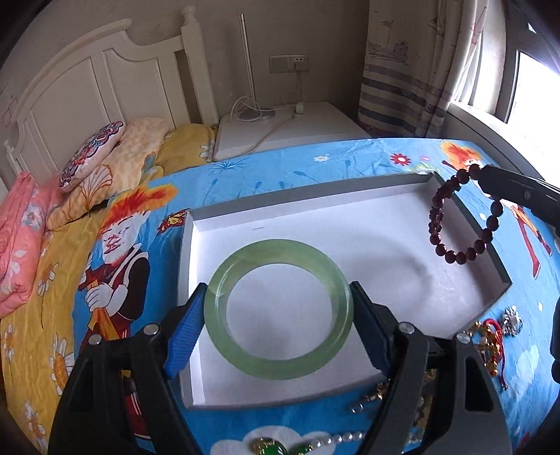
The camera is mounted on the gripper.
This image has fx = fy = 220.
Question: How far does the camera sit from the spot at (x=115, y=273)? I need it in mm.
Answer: Around 191 mm

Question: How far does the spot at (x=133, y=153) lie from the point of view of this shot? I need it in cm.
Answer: Around 58.5 cm

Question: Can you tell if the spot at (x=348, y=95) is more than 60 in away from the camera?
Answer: No

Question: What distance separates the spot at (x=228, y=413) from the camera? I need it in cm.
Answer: Around 10.7 cm

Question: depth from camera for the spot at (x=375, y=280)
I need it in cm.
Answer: Around 16.8 cm

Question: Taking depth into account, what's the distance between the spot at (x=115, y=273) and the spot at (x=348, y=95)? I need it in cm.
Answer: Around 113.4 cm

